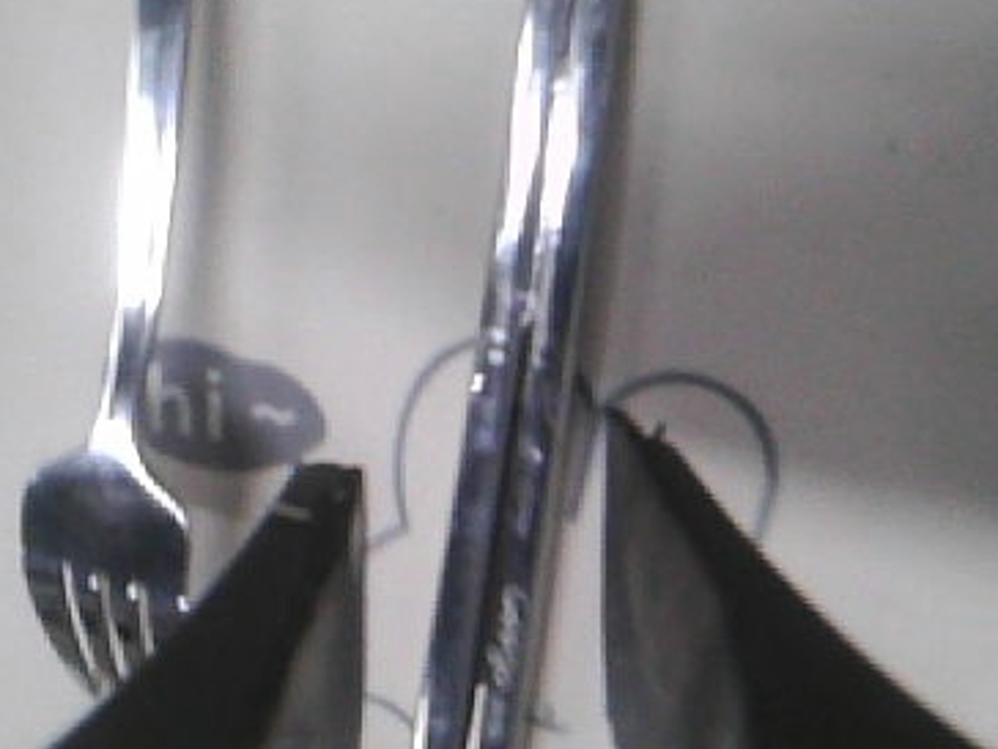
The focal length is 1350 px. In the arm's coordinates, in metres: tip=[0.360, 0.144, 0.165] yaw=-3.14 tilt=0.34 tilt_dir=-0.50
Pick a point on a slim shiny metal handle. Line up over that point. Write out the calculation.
Slim shiny metal handle: pixel (483, 659)
Spot straight below the gripper: (619, 371)
Gap right in the picture: about -0.019 m
Gap up in the picture: about -0.042 m
Picture right, in the arm's axes = (cos(yaw), sin(yaw)) = (cos(-3.14), sin(-3.14)) = (-1.000, -0.002)
Picture up, in the arm's axes = (-sin(yaw), cos(yaw)) = (0.002, -1.000)
Move = gap right * picture right + gap up * picture up = -0.019 * (-1.000, -0.002) + (-0.042) * (0.002, -1.000) = (0.019, 0.042) m
Goal = tip + move = (0.360, 0.144) + (0.019, 0.042) = (0.379, 0.186) m
Distance to move = sqrt(0.019^2 + 0.042^2) = 0.046 m
Lined up before moving (within 0.02 m)? 0.046 >= 0.02, so no
